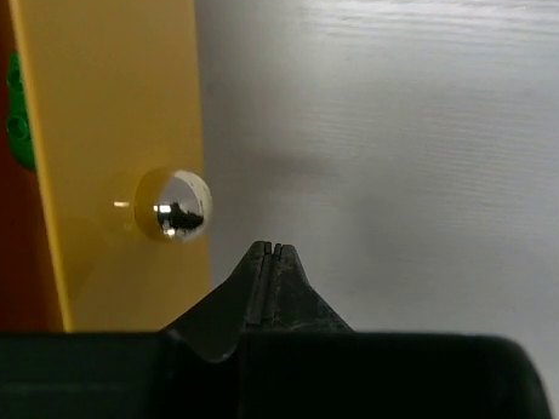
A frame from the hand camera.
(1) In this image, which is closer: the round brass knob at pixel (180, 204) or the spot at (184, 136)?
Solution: Closer: the round brass knob at pixel (180, 204)
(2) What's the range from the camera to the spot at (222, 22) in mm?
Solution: The spot at (222, 22) sits about 256 mm away.
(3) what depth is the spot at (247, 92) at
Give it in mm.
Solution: The depth is 265 mm.
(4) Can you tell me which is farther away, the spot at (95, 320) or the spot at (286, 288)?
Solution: The spot at (95, 320) is more distant.
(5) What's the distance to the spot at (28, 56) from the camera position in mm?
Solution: Around 101 mm.
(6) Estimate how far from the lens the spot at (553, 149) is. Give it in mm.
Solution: Depth: 237 mm.
